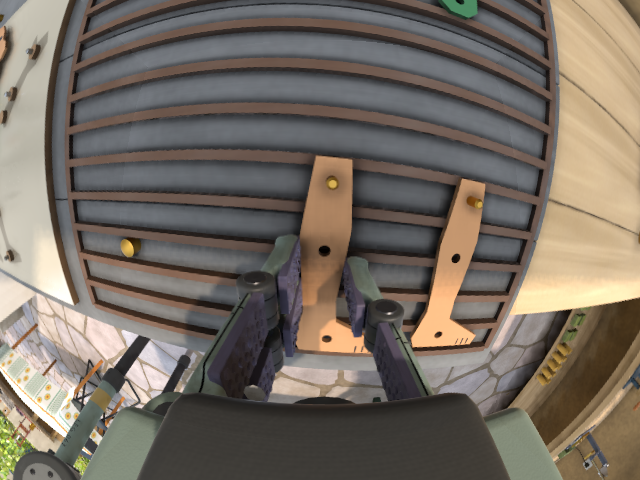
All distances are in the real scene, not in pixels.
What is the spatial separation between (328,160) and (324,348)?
4.76 inches

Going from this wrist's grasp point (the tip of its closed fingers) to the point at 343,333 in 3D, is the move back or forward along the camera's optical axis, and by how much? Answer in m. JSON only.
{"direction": "forward", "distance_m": 0.028}

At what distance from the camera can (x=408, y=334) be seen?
183mm

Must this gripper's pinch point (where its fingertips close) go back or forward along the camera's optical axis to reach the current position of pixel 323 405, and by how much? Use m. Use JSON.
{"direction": "back", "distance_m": 0.110}

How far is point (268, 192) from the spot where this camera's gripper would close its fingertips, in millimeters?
63

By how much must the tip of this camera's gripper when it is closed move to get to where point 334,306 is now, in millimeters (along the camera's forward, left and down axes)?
(21, -7, 16)

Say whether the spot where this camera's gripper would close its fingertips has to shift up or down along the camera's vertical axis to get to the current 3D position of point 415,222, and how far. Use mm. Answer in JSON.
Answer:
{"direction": "up", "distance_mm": 35}

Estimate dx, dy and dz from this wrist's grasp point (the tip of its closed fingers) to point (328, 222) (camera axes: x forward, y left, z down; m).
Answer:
(0.003, -0.003, -0.034)

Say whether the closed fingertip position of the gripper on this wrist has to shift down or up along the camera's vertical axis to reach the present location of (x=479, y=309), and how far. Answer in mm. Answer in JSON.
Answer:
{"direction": "down", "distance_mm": 33}

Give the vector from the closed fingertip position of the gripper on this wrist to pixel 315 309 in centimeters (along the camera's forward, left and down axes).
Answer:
(2.2, 0.4, 1.8)

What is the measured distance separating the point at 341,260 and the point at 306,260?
0.76 inches

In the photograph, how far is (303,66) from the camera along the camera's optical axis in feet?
0.376

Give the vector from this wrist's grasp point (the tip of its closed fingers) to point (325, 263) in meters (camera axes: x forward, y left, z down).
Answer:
(0.011, -0.002, -0.011)

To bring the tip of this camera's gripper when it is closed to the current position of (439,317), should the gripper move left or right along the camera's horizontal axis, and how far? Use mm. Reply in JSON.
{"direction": "right", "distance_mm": 84}

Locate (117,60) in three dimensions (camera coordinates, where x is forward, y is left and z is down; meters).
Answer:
(0.111, 0.148, -0.131)

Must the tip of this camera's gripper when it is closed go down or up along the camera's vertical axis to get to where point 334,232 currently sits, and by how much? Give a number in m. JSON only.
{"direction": "up", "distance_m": 0.028}

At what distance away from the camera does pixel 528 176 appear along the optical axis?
138mm

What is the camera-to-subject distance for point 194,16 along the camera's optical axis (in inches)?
4.14

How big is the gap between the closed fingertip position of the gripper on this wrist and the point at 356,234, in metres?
0.043

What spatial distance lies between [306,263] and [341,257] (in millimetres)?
20
